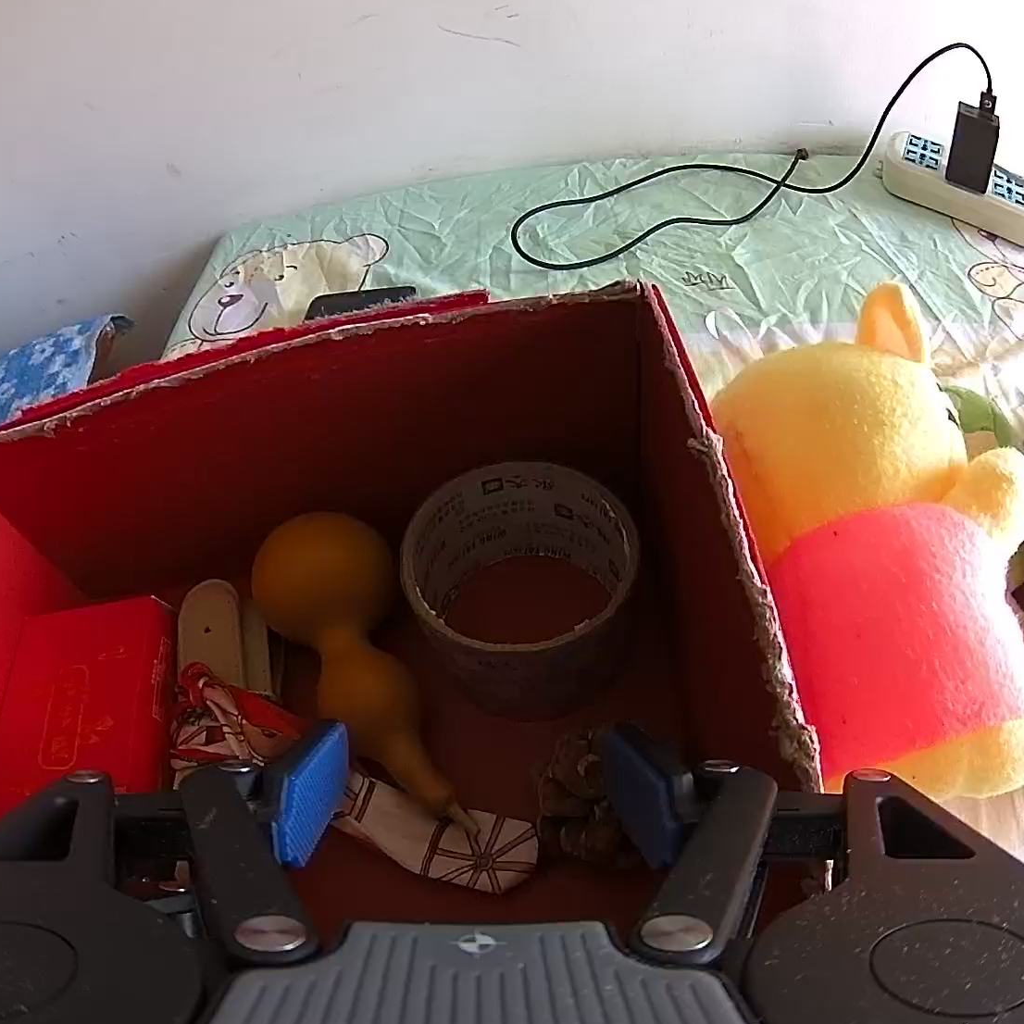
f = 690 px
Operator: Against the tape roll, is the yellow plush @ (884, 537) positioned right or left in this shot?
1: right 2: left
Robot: 1
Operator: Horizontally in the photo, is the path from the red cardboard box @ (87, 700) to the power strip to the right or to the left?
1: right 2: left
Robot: 1
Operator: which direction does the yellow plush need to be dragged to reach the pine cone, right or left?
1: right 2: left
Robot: 2
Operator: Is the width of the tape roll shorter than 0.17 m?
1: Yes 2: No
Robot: 1
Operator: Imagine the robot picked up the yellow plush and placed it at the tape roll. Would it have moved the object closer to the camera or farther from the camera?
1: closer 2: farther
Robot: 2
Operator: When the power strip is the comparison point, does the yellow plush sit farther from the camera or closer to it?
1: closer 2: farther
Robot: 1
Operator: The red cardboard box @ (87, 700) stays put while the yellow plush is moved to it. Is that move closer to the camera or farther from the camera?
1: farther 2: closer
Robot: 1
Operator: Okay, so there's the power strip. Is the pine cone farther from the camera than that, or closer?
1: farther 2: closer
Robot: 2
